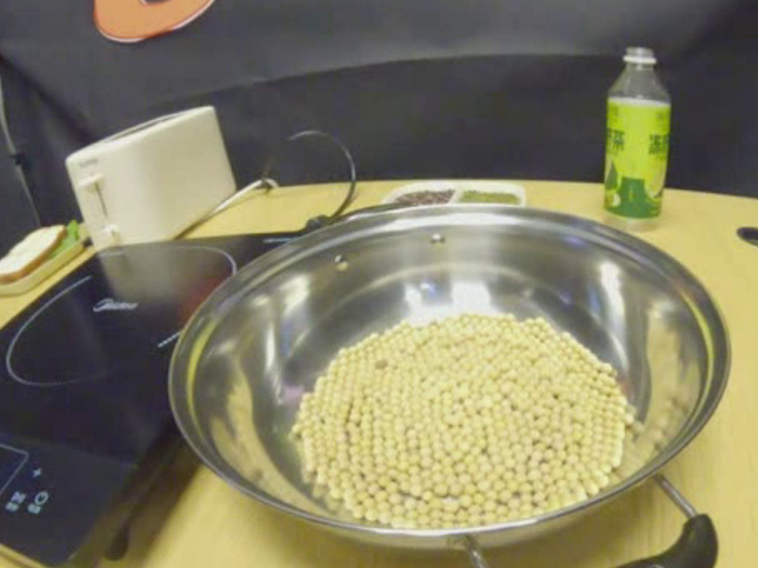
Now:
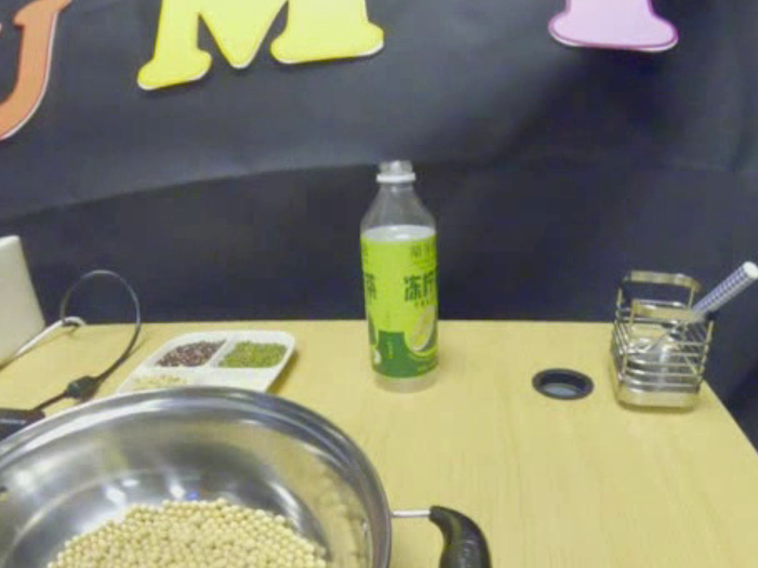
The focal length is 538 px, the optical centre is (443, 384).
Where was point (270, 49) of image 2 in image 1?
out of view
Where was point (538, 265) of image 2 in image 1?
[713, 155]
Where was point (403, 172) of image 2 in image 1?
[646, 56]
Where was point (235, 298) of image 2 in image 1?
[434, 165]
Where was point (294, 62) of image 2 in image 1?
out of view
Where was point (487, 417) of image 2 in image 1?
[709, 255]
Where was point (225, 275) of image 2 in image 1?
[425, 148]
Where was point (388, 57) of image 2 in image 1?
out of view
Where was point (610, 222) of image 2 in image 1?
out of view
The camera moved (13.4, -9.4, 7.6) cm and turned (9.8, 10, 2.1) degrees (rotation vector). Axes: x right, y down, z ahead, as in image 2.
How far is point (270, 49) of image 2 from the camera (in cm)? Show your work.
Match in image 1: out of view, so can't triangulate
Estimated depth ≈ 55.6 cm
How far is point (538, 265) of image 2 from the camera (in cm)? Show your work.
Match in image 1: (713, 155)
Lens distortion: too large to triangulate
Estimated depth ≈ 69.2 cm
